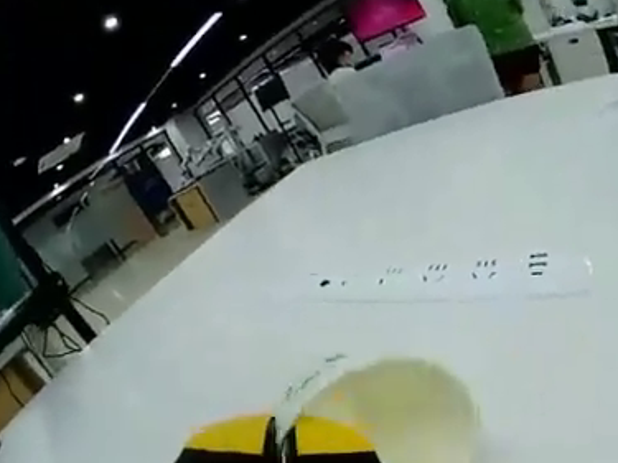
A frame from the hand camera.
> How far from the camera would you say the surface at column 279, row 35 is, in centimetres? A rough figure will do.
548
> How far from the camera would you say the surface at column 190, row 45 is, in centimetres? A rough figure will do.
409
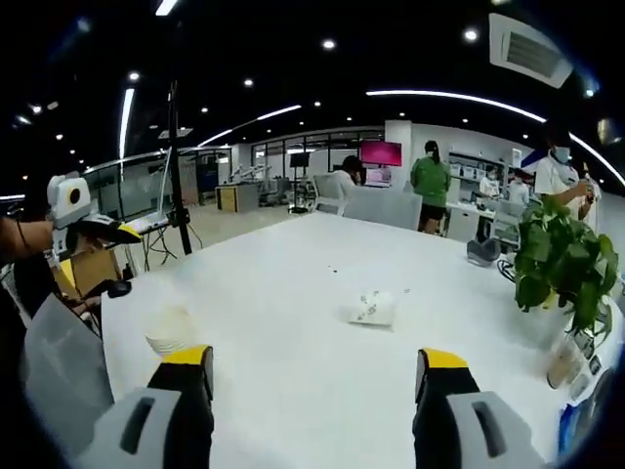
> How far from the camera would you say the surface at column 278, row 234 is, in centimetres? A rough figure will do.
87
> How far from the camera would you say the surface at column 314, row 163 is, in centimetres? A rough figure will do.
577
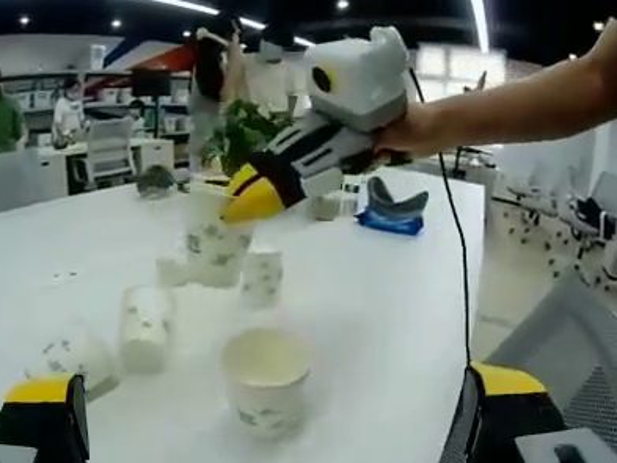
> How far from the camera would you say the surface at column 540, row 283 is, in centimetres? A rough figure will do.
247
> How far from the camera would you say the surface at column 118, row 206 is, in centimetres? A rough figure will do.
88
